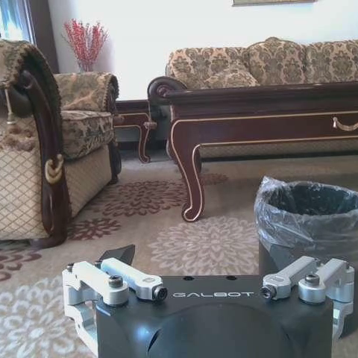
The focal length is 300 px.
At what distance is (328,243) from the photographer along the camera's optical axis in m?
0.514

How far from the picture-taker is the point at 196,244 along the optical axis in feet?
3.293

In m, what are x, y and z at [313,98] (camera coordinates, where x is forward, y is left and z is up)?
(1.050, -0.488, 0.290)

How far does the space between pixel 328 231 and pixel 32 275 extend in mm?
812

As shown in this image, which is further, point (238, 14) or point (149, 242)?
point (238, 14)

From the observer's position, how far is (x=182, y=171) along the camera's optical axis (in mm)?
1152

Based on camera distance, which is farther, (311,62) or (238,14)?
(238,14)

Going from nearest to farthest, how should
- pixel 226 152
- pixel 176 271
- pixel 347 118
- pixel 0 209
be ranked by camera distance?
pixel 176 271, pixel 0 209, pixel 347 118, pixel 226 152

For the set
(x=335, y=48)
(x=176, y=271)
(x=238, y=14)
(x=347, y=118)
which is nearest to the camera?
(x=176, y=271)

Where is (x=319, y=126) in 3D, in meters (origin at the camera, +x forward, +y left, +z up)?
(1.083, -0.524, 0.197)

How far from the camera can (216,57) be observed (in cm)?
269.8

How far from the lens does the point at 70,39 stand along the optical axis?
9.153ft

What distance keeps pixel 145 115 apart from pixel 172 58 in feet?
2.528

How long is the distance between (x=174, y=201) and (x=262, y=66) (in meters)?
1.874

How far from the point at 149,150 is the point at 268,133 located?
1986 mm

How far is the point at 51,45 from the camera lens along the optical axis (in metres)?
2.928

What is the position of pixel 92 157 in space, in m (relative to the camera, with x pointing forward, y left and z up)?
(1.458, 0.422, 0.103)

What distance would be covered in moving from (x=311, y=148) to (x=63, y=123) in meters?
1.846

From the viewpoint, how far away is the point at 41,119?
973 millimetres

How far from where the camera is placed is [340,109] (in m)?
1.062

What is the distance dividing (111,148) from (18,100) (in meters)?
0.924

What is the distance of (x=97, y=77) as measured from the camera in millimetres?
1696

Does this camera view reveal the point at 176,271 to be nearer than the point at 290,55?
Yes
